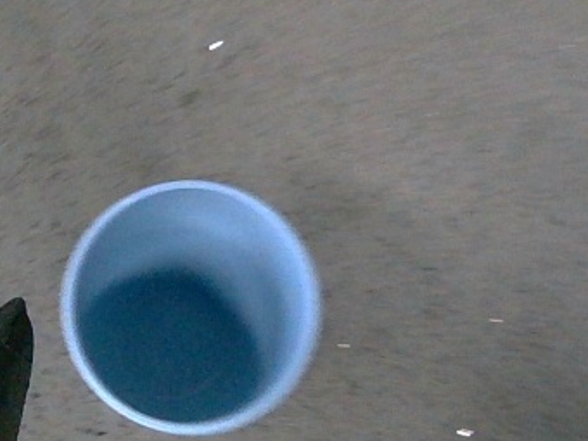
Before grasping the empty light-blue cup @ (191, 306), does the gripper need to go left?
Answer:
yes
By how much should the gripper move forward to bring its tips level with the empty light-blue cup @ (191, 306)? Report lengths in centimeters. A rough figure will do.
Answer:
approximately 17 cm
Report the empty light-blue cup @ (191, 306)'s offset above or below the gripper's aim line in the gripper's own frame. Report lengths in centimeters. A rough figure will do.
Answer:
down: 14 cm
